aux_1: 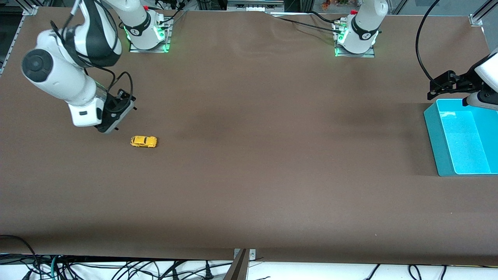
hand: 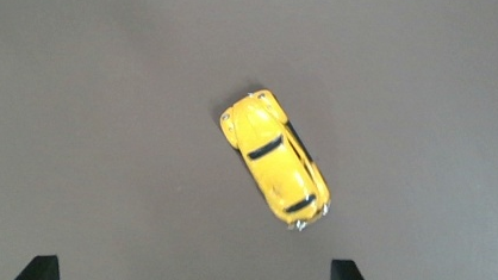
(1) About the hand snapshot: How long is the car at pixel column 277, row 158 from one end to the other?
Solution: 4.2 inches.
